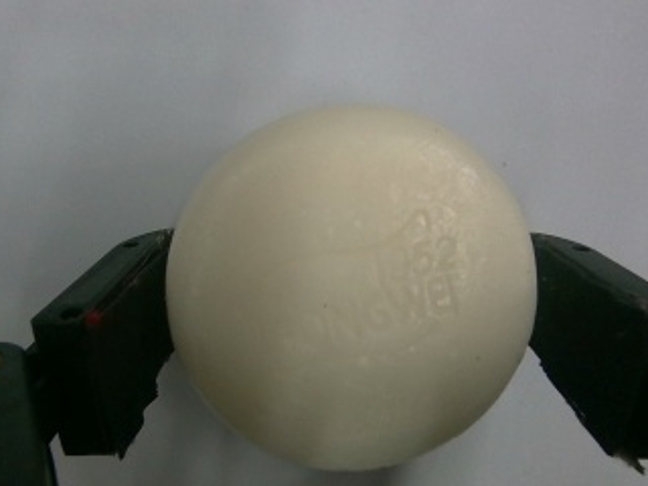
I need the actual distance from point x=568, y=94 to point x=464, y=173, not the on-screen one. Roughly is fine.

0.06 metres

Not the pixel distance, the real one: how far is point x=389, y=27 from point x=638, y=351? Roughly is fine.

0.09 metres

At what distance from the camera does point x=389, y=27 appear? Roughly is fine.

0.11 metres

